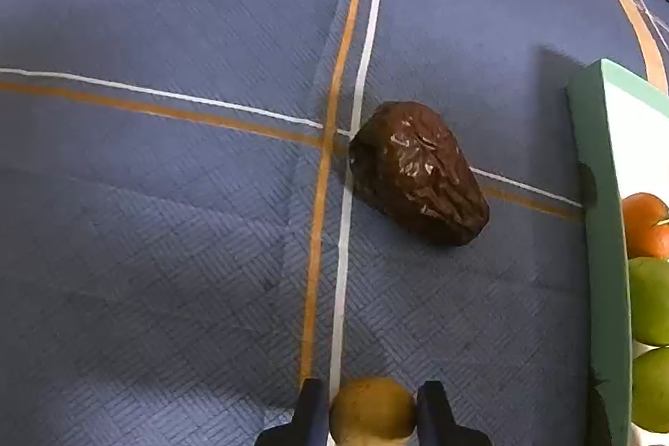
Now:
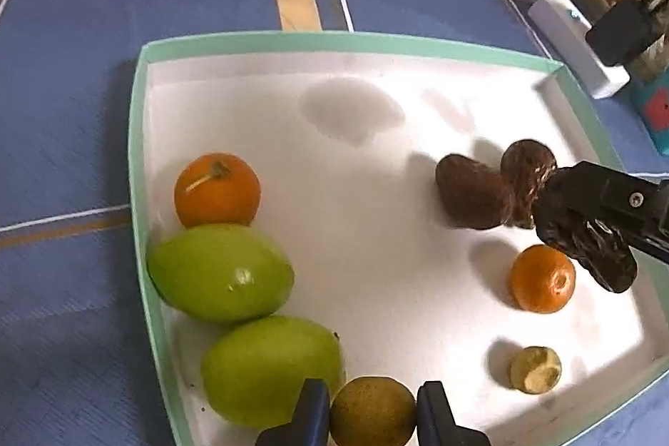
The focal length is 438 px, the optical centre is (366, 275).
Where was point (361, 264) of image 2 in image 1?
out of view
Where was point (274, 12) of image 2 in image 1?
[642, 68]
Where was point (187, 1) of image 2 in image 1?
[578, 16]
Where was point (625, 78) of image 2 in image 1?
out of view
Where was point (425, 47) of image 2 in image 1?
out of view
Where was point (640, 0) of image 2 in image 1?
out of view
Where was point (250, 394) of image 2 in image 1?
out of view
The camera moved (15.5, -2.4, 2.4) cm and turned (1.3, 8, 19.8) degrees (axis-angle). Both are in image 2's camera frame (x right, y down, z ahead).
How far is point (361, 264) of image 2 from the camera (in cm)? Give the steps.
In image 1: out of view, so can't triangulate
Depth by eye ≈ 20.0 cm
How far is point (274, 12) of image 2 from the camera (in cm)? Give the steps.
In image 1: (642, 68)
Lens distortion: too large to triangulate
Depth by eye ≈ 23.4 cm
